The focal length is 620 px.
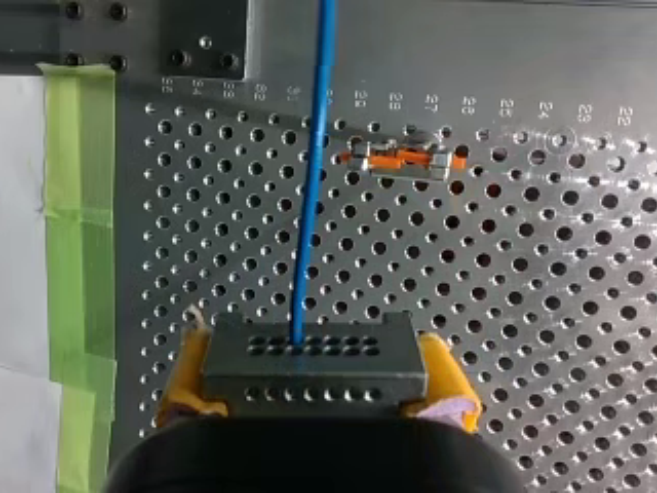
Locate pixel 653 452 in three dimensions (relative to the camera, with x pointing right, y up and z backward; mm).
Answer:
(187, -119, -362)

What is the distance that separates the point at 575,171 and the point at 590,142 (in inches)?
0.64

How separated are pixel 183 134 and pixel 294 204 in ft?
0.268

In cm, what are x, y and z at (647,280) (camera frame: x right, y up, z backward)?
(17.4, -1.9, -34.6)

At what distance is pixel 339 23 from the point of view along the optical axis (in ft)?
1.156

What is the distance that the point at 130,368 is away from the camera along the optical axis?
0.419 m

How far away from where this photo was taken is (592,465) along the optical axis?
37.0cm

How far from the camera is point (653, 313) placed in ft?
1.143

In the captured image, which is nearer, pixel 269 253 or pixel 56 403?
pixel 269 253

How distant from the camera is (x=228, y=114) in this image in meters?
0.374

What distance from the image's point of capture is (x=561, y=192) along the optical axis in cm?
34.7

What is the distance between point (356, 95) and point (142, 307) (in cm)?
19.6

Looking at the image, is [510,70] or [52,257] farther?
[52,257]

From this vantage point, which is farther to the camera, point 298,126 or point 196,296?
point 196,296

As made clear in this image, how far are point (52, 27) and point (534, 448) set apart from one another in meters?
0.397

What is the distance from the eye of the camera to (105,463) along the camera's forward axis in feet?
1.434

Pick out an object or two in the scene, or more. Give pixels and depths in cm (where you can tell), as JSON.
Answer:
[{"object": "blue cable", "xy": [313, 185]}, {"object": "green tape", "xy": [79, 206], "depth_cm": 40.4}, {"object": "dark connector", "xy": [319, 346]}, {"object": "perforated table", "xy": [584, 309], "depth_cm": 35.8}]

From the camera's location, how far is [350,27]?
35.2 centimetres
